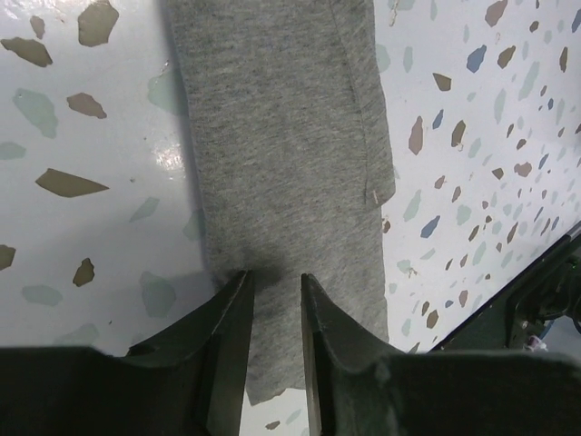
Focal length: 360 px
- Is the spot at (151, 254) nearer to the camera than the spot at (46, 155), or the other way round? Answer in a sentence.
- The spot at (46, 155) is closest.
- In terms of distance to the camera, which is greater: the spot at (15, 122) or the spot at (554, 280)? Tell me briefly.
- the spot at (554, 280)
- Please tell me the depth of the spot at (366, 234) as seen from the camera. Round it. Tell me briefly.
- Around 0.18 m.
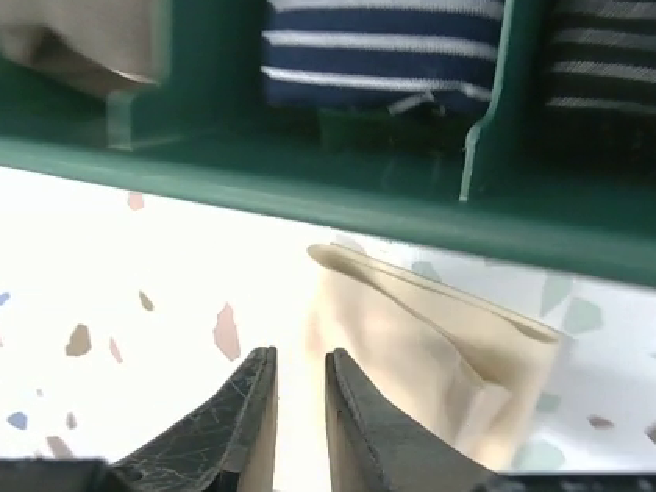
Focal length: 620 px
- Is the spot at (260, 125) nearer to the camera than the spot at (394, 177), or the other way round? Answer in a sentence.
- The spot at (394, 177) is closest.
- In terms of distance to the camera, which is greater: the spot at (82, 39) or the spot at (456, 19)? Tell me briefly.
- the spot at (82, 39)
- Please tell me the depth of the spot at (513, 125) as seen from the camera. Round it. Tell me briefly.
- Around 0.09 m.
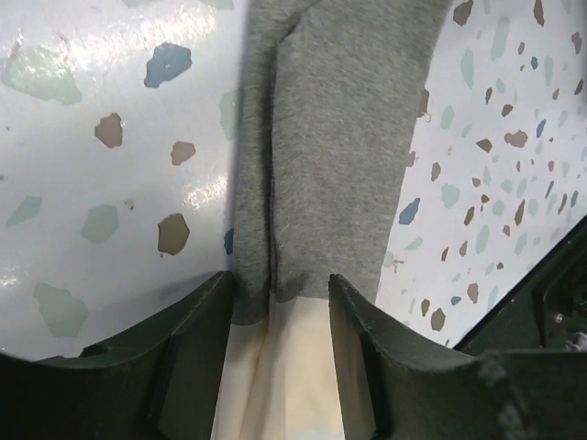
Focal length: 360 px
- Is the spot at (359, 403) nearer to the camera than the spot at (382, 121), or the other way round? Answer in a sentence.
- The spot at (359, 403) is closest.
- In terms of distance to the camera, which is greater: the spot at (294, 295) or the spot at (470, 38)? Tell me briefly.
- the spot at (470, 38)
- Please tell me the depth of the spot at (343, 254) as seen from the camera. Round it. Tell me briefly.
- Around 0.17 m.
